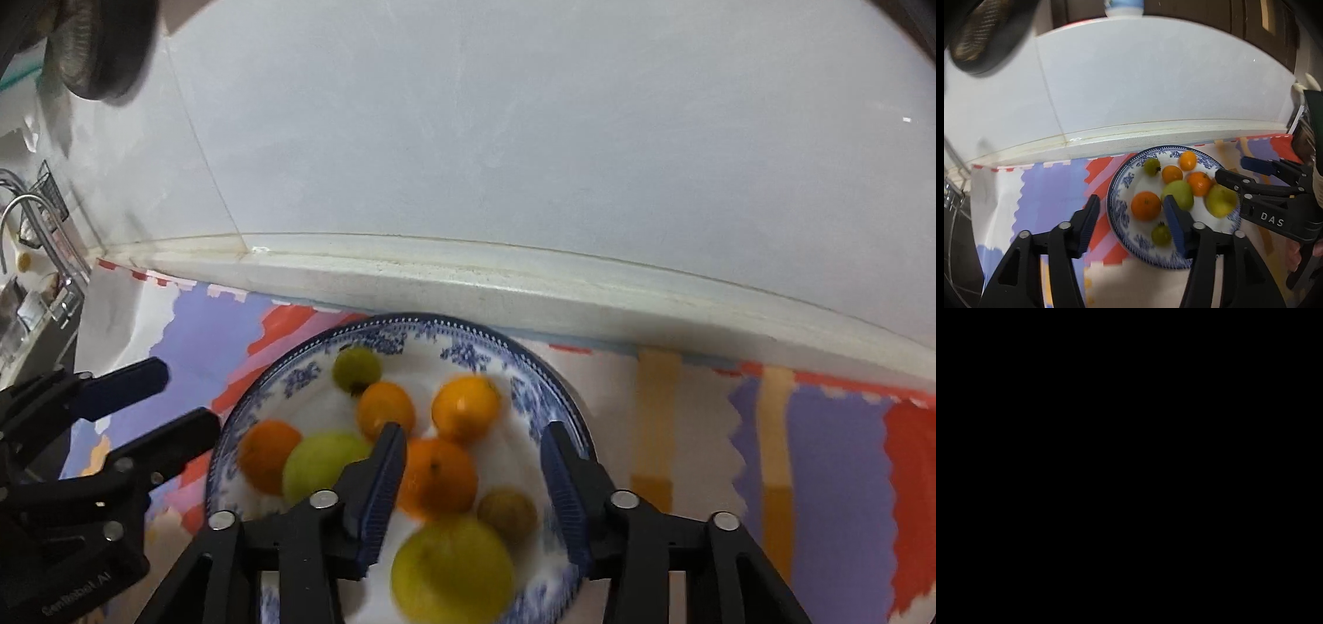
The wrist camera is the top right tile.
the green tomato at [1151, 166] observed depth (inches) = 9
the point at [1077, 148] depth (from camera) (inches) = 10
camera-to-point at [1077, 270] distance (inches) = 6
